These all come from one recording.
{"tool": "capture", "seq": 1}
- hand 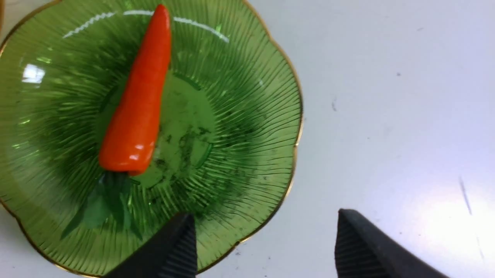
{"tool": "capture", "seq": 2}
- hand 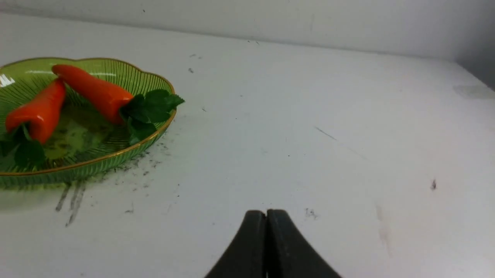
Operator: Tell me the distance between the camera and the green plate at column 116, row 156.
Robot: About 31.3 cm.
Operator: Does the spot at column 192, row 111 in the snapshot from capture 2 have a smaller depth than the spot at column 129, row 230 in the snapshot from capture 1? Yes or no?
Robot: No.
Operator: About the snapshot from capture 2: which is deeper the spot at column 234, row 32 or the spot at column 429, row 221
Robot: The spot at column 234, row 32.
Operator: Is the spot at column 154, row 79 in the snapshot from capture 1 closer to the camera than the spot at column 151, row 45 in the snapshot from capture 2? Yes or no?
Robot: Yes.
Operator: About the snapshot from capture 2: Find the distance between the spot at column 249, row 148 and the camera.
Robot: About 40.6 cm.
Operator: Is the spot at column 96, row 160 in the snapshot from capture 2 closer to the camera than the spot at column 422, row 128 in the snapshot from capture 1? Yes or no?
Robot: Yes.
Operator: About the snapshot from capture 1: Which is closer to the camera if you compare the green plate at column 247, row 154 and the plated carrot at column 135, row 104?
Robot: The plated carrot.
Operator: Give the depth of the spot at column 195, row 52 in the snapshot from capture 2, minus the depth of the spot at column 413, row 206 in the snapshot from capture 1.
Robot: 28.5 cm.
